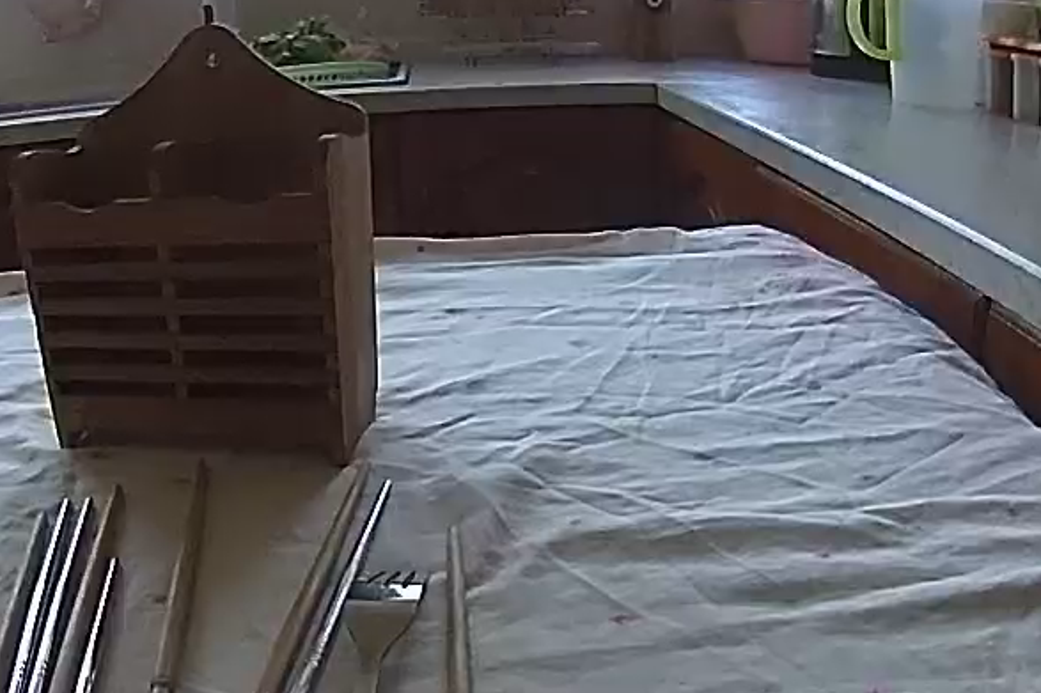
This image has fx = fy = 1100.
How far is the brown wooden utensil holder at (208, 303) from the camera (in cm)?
49.1
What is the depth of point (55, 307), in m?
0.47
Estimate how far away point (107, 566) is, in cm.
39.1
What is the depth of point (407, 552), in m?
0.39
